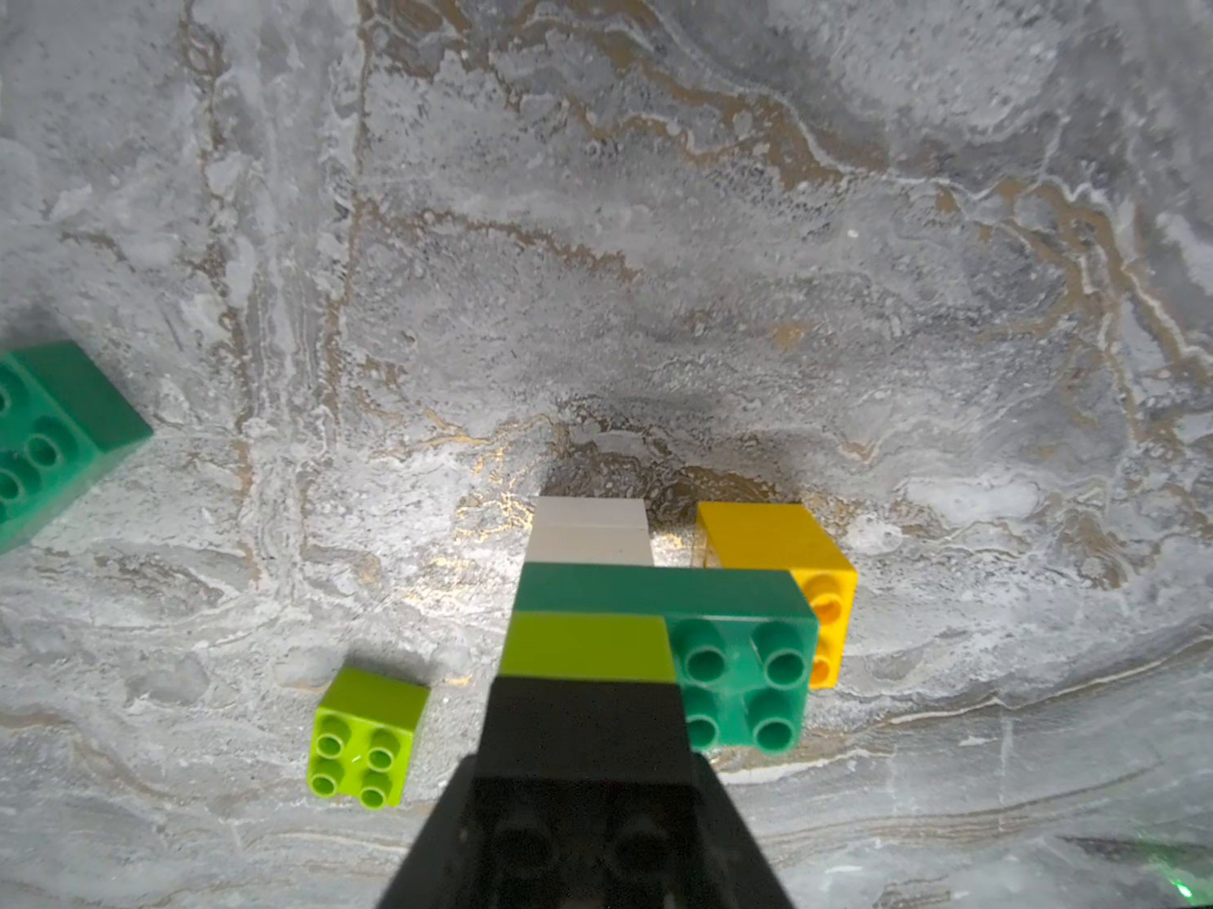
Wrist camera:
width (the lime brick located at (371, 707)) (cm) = 3
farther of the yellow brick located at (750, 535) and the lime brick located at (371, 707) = lime brick
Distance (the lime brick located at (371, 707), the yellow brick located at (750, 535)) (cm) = 13
